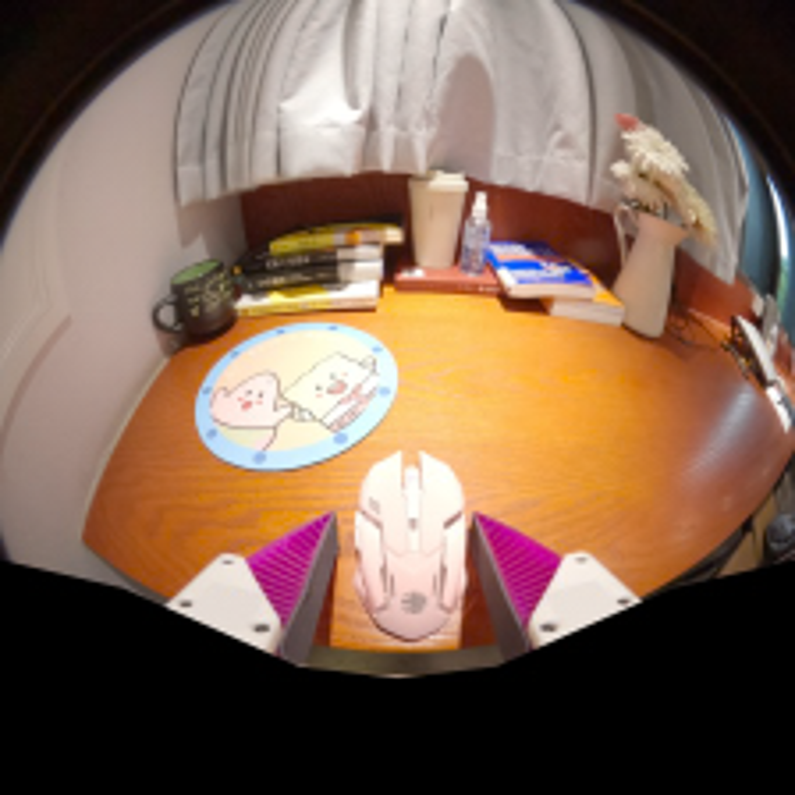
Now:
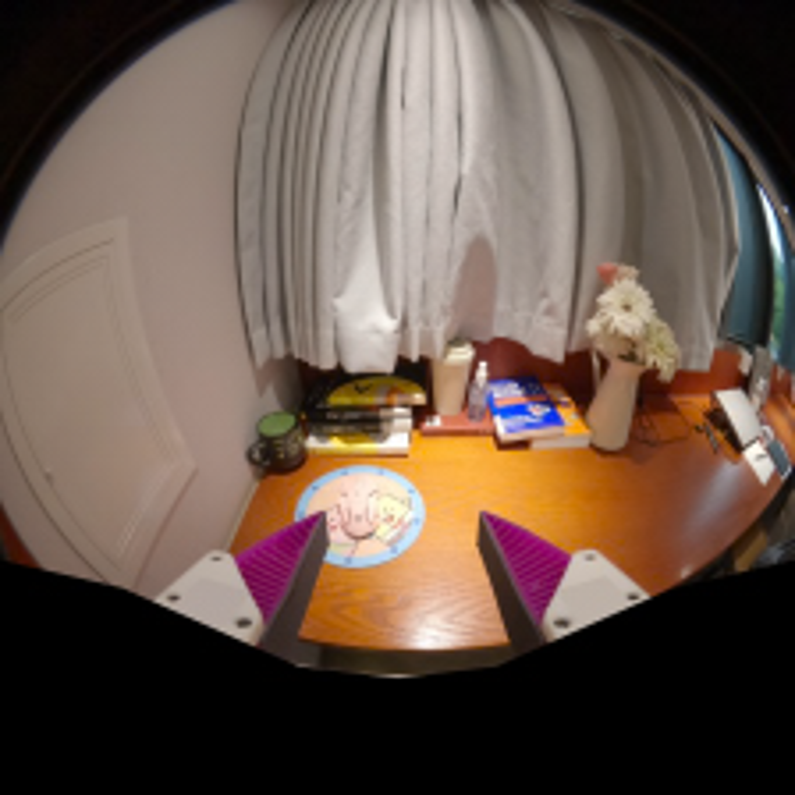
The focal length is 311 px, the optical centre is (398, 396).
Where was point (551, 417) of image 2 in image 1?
[574, 276]
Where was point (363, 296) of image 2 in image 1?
[319, 95]
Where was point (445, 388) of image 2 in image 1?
[430, 226]
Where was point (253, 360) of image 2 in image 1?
[178, 197]
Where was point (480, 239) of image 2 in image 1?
[473, 58]
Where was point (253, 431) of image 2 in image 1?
[166, 286]
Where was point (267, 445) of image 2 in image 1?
[178, 298]
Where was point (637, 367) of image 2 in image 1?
[675, 228]
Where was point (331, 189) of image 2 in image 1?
[296, 19]
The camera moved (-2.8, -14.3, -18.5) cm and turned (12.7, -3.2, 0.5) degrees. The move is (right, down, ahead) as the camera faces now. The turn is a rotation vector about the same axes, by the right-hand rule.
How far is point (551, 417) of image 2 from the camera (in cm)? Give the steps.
In image 1: (574, 276)
Lens distortion: too large to triangulate
Depth ≈ 60.4 cm
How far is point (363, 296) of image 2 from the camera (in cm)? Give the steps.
In image 1: (319, 95)
Lens distortion: too large to triangulate
Depth ≈ 48.0 cm
